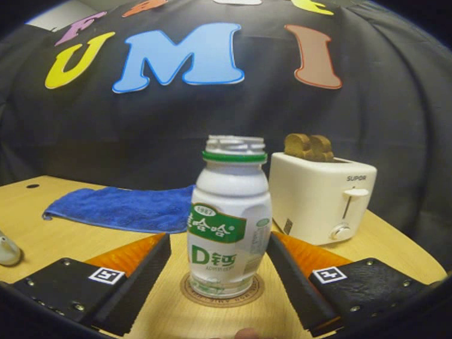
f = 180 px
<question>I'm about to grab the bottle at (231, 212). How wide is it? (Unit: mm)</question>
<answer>56 millimetres wide.</answer>
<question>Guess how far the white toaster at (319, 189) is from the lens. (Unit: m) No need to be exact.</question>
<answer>Approximately 0.22 metres.</answer>
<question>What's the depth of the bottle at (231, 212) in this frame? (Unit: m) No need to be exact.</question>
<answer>0.11 metres or so.</answer>
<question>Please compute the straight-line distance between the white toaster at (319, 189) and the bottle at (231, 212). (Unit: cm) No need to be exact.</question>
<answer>Roughly 18 centimetres in a straight line.</answer>
